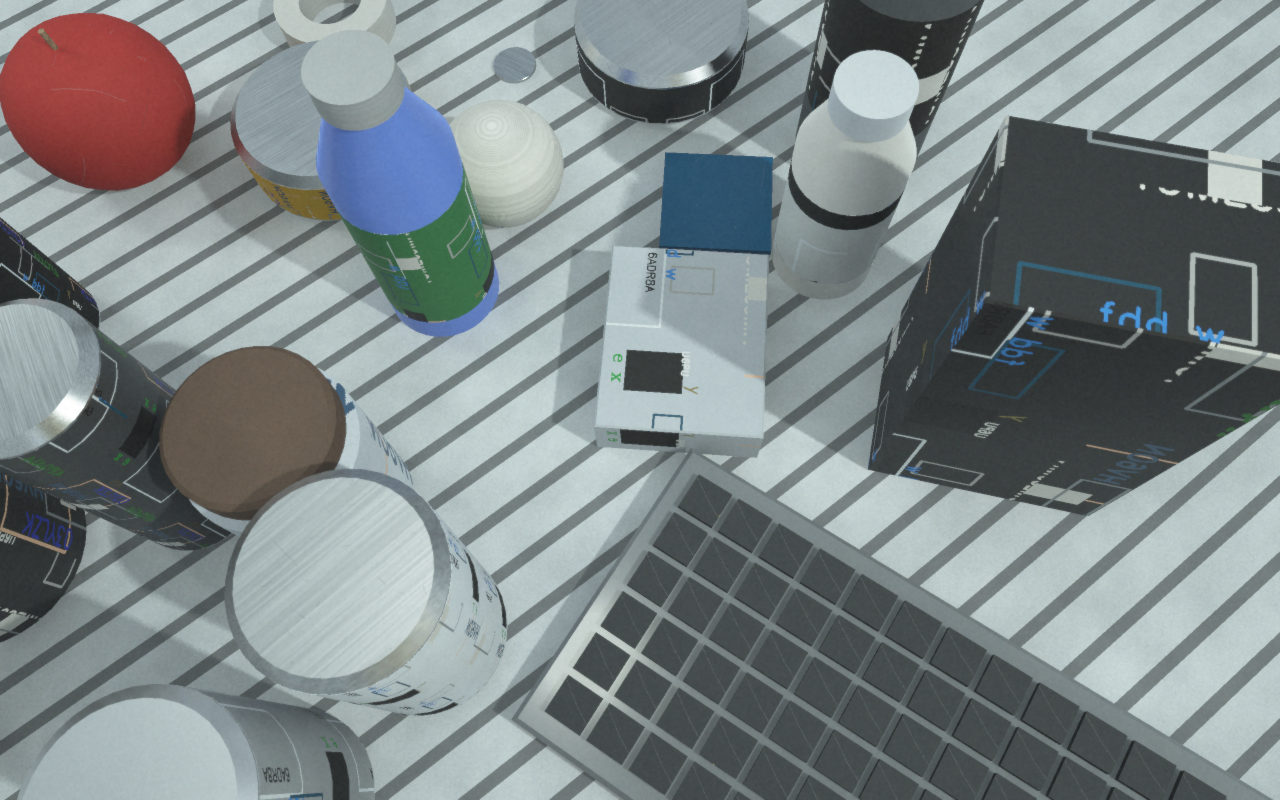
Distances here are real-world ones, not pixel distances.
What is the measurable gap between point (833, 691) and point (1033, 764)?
76 mm

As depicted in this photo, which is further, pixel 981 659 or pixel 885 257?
pixel 885 257

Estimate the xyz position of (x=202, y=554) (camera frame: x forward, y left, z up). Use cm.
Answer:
(40.1, 18.4, -6.5)

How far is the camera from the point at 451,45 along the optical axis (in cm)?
49.7

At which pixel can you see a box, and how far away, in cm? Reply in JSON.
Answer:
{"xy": [684, 352], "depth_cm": 40.1}

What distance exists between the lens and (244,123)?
43.8 centimetres

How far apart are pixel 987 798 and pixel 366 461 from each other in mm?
255

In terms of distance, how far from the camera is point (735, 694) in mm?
361

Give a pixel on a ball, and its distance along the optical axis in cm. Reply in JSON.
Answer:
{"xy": [508, 161], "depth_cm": 40.9}

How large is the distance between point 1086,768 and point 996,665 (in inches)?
1.85

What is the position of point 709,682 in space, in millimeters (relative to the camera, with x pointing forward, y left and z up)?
(363, -26, -108)

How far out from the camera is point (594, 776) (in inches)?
13.99

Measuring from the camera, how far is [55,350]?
288 millimetres

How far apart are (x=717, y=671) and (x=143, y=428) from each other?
22.2 cm

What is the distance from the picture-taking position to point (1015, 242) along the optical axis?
0.881 ft

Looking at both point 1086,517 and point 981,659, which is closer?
point 981,659

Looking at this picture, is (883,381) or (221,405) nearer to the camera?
(221,405)

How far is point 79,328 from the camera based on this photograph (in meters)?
0.29

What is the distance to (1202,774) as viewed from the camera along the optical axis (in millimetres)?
351
